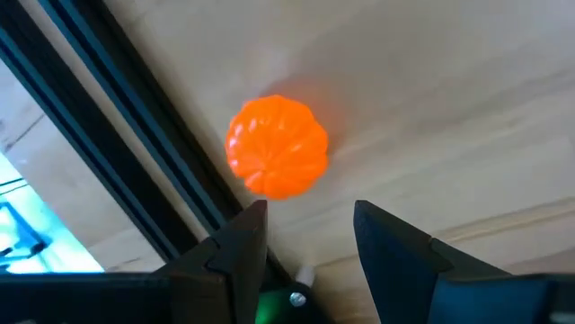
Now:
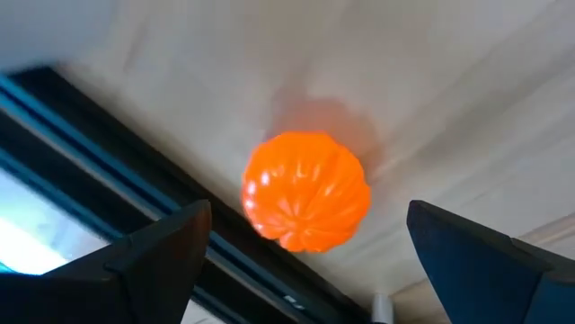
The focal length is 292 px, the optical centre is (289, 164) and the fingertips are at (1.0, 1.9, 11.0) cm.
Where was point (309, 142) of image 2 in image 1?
[294, 108]
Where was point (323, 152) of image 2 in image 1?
[302, 118]
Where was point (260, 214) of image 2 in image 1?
[239, 151]
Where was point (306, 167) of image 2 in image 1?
[286, 125]
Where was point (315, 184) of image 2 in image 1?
[289, 139]
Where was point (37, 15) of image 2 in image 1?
out of view
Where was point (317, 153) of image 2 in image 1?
[297, 117]
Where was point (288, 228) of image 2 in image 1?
[258, 168]
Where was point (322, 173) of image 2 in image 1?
[297, 132]
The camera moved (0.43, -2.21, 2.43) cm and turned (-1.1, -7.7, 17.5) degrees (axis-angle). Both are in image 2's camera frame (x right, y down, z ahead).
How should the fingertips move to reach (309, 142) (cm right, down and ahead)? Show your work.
Match in image 1: (294, 108)
Lens distortion: small
Corrected for the turn = (294, 108) rotated by (1.1, 7.7, -17.5) degrees = (315, 97)
Parallax in y = 97 − 142 = -45 px
Pixels from centre = 97 − 164 = -67 px
Depth = (focal length × move down − pixels from centre × move ahead) ÷ parallax = (292 × (-2.21) − (-67) × 2.43) ÷ (-45) = (-645.32 − (-162.81)) ÷ (-45) = -482.51 ÷ (-45) = 10.7 cm
Right of the camera = (x − centre x) × depth ÷ focal length = (309 − 289) × 10.7 ÷ 292 = 0.7 cm
Down from the camera = (y − centre y) × depth ÷ focal length = (142 − 164) × 10.7 ÷ 292 = -0.8 cm
Offset = (right, down, depth) − fingertips = (0.7, -0.8, 10.7) − (1.0, 1.9, 11.0) = (-0.3, -2.7, -0.3) cm
Would the fingertips close on that exact spot? no
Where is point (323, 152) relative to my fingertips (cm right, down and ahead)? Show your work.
Match in image 1: (302, 118)
Lens distortion: small
Corrected for the turn = (302, 118) rotated by (1.1, 7.7, -17.5) degrees = (326, 104)
Parallax in y = 104 − 152 = -48 px
Pixels from centre = 104 − 164 = -60 px
Depth = (focal length × move down − pixels from centre × move ahead) ÷ parallax = (292 × (-2.21) − (-60) × 2.43) ÷ (-48) = (-645.32 − (-145.8)) ÷ (-48) = -499.52 ÷ (-48) = 10.4 cm
Right of the camera = (x − centre x) × depth ÷ focal length = (323 − 289) × 10.4 ÷ 292 = 1.2 cm
Down from the camera = (y − centre y) × depth ÷ focal length = (152 − 164) × 10.4 ÷ 292 = -0.4 cm
Offset = (right, down, depth) − fingertips = (1.2, -0.4, 10.4) − (1.0, 1.9, 11.0) = (0.2, -2.3, -0.6) cm
Would the fingertips close on that exact spot? no
